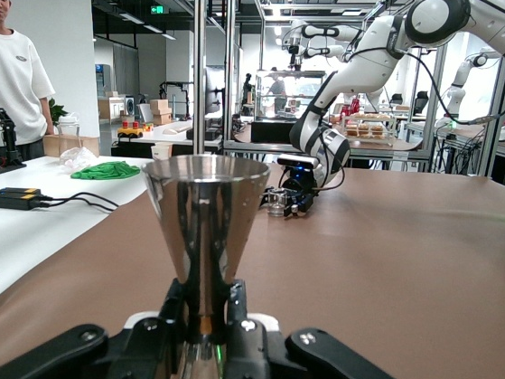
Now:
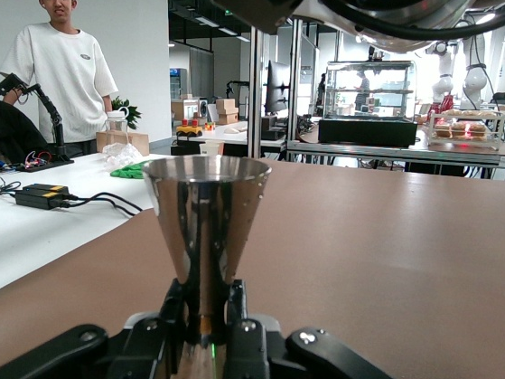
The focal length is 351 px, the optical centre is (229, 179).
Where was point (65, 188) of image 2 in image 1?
[38, 190]
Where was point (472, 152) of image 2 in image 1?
[374, 148]
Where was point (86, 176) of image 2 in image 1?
[47, 179]
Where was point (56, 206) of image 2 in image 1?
[35, 207]
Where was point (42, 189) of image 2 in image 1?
[16, 192]
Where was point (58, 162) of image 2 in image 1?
[11, 166]
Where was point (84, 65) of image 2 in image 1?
[20, 67]
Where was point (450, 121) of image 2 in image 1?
[357, 122]
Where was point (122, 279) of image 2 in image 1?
[126, 256]
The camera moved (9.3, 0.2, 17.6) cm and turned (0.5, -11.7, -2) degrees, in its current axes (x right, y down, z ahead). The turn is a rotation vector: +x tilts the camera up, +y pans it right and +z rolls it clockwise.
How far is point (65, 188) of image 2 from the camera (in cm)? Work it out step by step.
Match in image 1: (38, 190)
Lens distortion: small
With the camera's turn undone = (38, 190) rotated by (-0.5, 11.7, 2) degrees = (122, 187)
Disparity in x = 122 − 65 = 57 px
Pixels from centre = 122 − 229 = -107 px
Depth = (focal length × move right − pixels from centre × move ahead) ÷ disparity = (351 × 9.3 − (-107) × 17.6) ÷ 57 = (3264.3 − (-1883.2)) ÷ 57 = 5147.5 ÷ 57 = 90.3 cm
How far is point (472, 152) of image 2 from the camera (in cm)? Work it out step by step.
Match in image 1: (374, 148)
Lens distortion: small
With the camera's turn undone = (374, 148) rotated by (-0.5, 11.7, 2) degrees = (468, 155)
Disparity in x = 468 − 472 = -4 px, too small to triangulate
Depth by eye ≈ 165.1 cm
